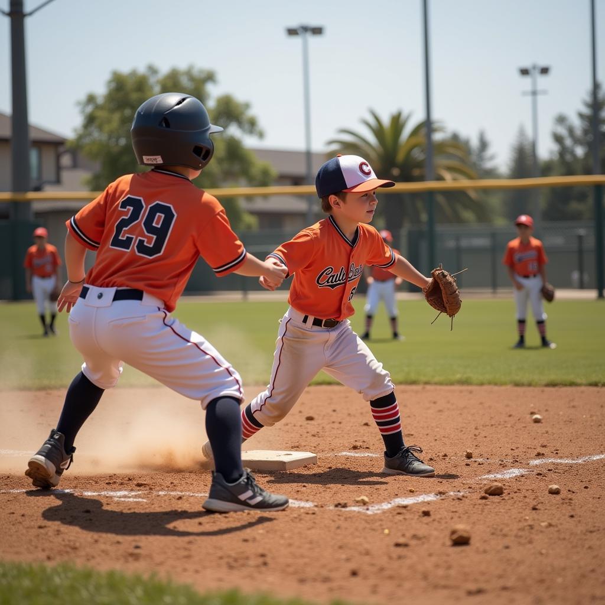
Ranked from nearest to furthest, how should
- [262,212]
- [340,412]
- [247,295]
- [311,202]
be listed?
1. [340,412]
2. [247,295]
3. [311,202]
4. [262,212]

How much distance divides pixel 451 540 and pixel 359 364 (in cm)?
156

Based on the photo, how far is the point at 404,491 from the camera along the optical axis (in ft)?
13.1

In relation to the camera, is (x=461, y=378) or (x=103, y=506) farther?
(x=461, y=378)

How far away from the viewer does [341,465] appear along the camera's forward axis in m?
4.78

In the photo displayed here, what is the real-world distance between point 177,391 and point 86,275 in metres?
0.70

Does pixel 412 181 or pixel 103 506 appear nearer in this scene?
pixel 103 506

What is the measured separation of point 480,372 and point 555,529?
18.2 ft

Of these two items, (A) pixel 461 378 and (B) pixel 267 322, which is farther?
(B) pixel 267 322

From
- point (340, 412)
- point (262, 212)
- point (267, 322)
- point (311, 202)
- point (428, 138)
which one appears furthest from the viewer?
point (262, 212)

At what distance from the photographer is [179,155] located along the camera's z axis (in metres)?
3.72

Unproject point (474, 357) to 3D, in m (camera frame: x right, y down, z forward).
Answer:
(2.12, 0.68, 10.17)

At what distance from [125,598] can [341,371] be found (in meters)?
2.32

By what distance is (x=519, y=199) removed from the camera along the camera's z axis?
67.8 m

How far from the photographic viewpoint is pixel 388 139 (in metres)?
36.6

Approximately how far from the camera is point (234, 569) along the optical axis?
2814mm

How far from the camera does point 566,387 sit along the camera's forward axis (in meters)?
7.67

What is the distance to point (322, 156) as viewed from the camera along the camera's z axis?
205ft

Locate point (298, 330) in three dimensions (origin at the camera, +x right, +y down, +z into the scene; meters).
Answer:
(-0.02, 0.15, 4.52)

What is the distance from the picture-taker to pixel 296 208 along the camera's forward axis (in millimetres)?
49281

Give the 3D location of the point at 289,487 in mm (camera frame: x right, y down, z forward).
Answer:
(-64, 933, 4148)

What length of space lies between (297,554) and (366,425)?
10.5 ft

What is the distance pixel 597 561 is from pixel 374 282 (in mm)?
10272
